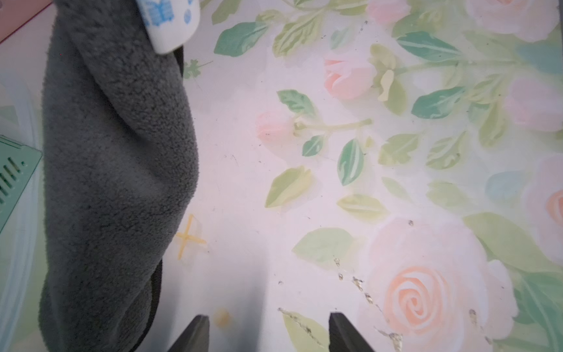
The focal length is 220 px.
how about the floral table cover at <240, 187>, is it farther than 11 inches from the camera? no
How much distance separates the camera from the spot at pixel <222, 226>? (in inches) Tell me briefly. Roughly 6.6 inches from the viewpoint.
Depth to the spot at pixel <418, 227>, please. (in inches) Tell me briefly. 6.6 inches from the camera.
